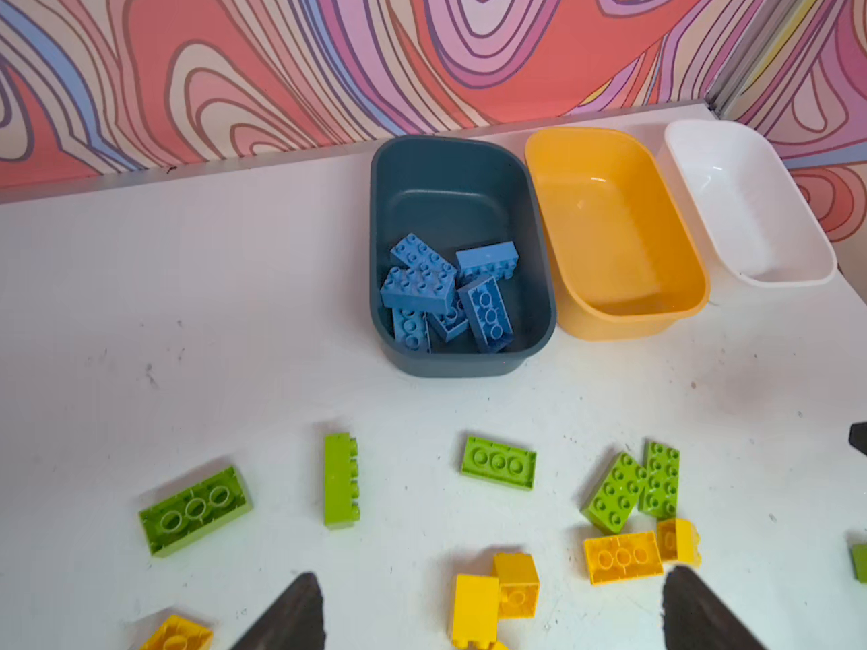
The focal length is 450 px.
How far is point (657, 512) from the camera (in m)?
0.406
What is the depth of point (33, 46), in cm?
37.5
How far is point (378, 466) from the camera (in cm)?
38.4
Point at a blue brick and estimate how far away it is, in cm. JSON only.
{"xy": [481, 298], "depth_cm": 42.1}
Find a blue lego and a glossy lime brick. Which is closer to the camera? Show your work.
Blue lego: pixel (490, 259), depth ≈ 46.0 cm
Glossy lime brick: pixel (211, 504), depth ≈ 32.8 cm
Comparison: 32.8 < 46.0
Closer to the camera: glossy lime brick
